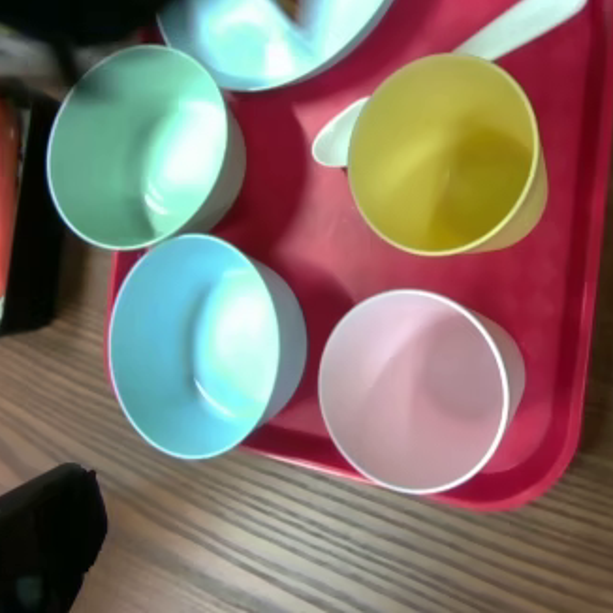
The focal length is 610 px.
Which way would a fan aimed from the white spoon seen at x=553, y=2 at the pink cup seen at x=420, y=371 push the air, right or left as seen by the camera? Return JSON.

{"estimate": "left"}

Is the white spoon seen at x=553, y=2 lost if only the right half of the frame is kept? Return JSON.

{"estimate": "no"}

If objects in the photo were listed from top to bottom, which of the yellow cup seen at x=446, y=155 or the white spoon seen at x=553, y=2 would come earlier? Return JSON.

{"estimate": "the white spoon"}

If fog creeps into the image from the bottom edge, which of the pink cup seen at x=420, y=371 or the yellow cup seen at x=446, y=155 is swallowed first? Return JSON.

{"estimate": "the pink cup"}

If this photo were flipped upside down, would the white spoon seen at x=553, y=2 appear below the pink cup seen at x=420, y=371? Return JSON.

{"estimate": "yes"}

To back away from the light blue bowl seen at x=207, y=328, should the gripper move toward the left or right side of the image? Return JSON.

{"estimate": "right"}

